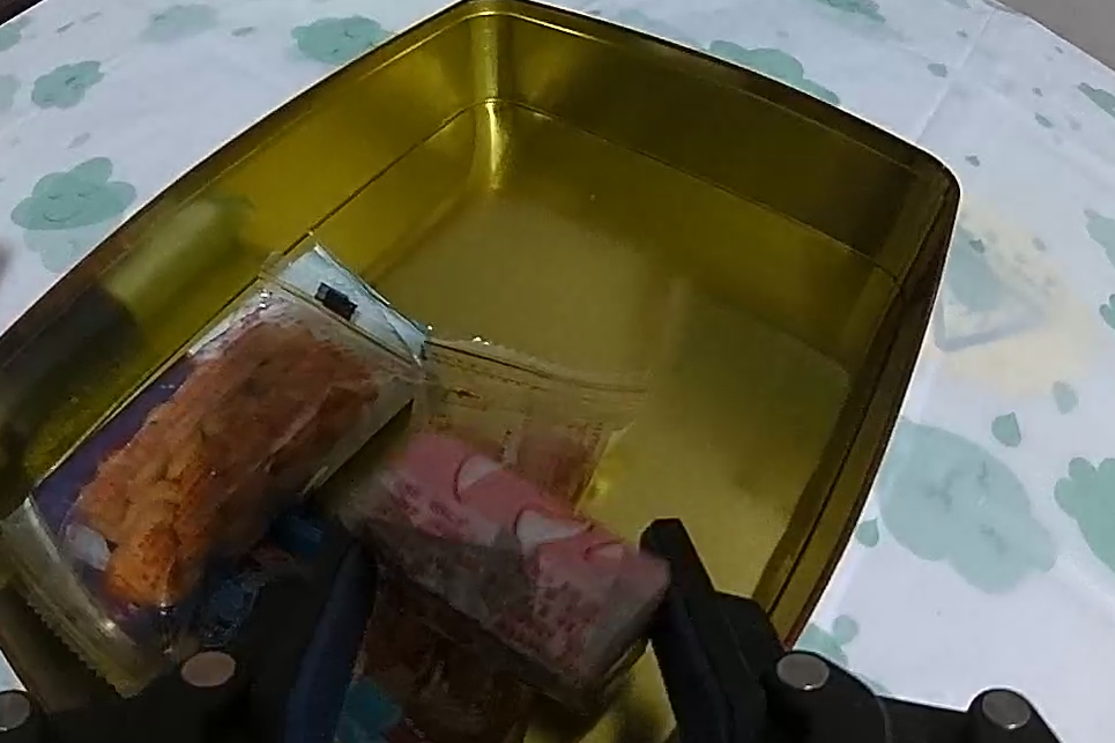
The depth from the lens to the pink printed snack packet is 4 inches.
